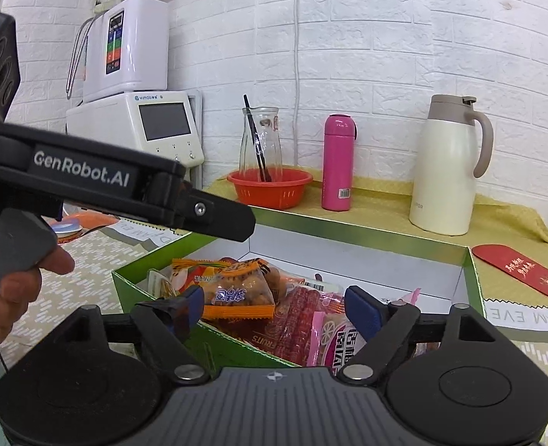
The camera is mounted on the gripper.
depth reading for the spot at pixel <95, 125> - 0.663 metres.
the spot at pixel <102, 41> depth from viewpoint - 0.598 metres.
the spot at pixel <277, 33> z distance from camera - 0.611 metres.
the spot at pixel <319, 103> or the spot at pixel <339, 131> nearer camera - The spot at pixel <339, 131>.
